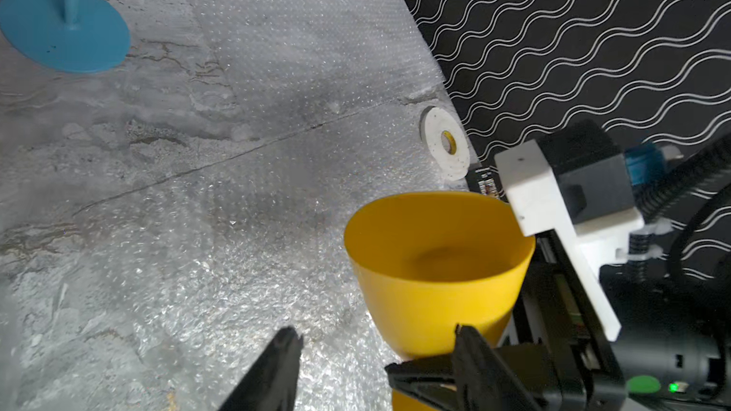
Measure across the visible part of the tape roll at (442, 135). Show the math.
True size ≈ 12.6 cm
Opposite edges: (428, 108), (465, 174)
Size in pixels = √((465 − 428)² + (174 − 108)²) = 76 px
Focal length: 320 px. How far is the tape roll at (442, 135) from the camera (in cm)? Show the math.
Depth = focal length × true size ÷ size in pixels = 320 × 12.6 ÷ 76 = 53.1 cm
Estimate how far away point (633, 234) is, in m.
0.142
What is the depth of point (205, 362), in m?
0.247
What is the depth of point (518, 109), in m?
0.606
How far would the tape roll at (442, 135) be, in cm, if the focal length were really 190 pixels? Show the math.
Depth = focal length × true size ÷ size in pixels = 190 × 12.6 ÷ 76 = 31.5 cm
